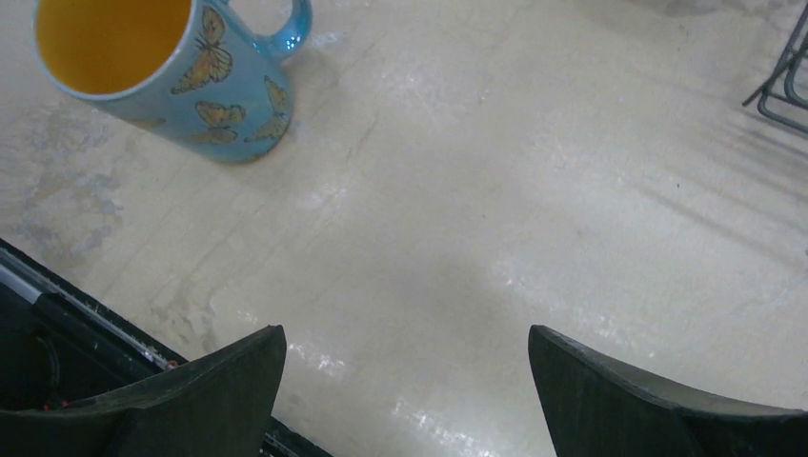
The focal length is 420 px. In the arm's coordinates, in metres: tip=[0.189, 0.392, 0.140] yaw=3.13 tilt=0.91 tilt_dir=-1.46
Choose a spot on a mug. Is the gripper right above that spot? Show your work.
Mug: at (152, 83)
Spot straight below the gripper: (436, 320)
Error right in the image ≈ -0.114 m
Error up in the image ≈ 0.110 m
Image right, in the arm's axes = (cos(yaw), sin(yaw)) = (cos(3.13), sin(3.13)) = (-1.000, 0.012)
Image up, in the arm's axes = (-sin(yaw), cos(yaw)) = (-0.012, -1.000)
Move = error right × image right + error up × image up = -0.114 × (-1.000, 0.012) + 0.110 × (-0.012, -1.000) = (0.113, -0.111) m
New position = tip + move = (0.189, 0.392) + (0.113, -0.111) = (0.302, 0.281) m
Length of the move = √(0.113² + (-0.111)²) = 0.158 m
Lined up (within 0.02 m)? 0.158 ≥ 0.02, so no
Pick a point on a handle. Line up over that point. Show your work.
Handle: at (281, 43)
Spot straight below the gripper: (436, 320)
Error right in the image ≈ -0.094 m
Error up in the image ≈ 0.180 m
Image right, in the arm's axes = (cos(yaw), sin(yaw)) = (cos(3.13), sin(3.13)) = (-1.000, 0.012)
Image up, in the arm's axes = (-sin(yaw), cos(yaw)) = (-0.012, -1.000)
Move = error right × image right + error up × image up = -0.094 × (-1.000, 0.012) + 0.180 × (-0.012, -1.000) = (0.092, -0.181) m
New position = tip + move = (0.189, 0.392) + (0.092, -0.181) = (0.281, 0.211) m
Length of the move = √(0.092² + (-0.181)²) = 0.203 m
Lined up to begin with (within 0.02 m)? 0.203 ≥ 0.02, so no
